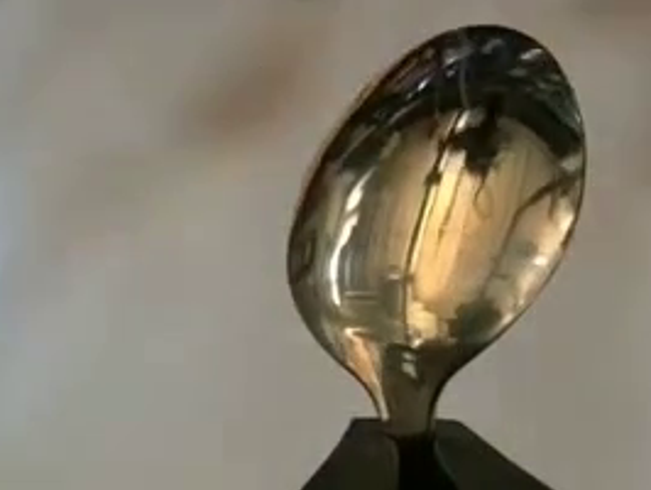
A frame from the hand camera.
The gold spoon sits 106 mm from the camera.
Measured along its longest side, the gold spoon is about 50 mm.
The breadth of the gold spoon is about 35 mm.
